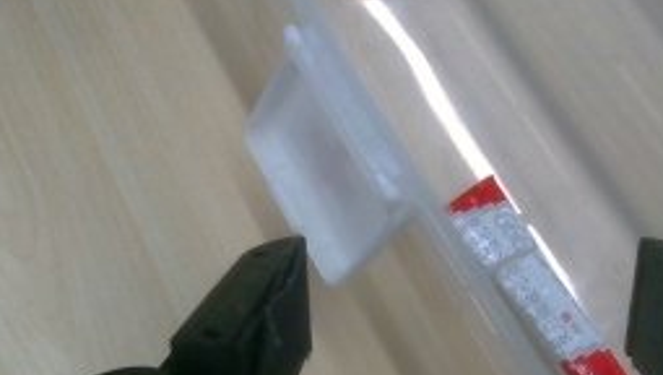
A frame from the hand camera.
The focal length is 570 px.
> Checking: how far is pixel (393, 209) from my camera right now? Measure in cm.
The camera is 15.8 cm from pixel (393, 209).
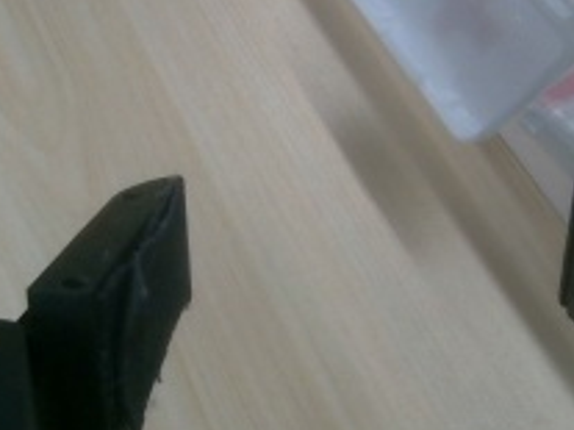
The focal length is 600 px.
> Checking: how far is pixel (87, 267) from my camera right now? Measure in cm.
The camera is 7.4 cm from pixel (87, 267).
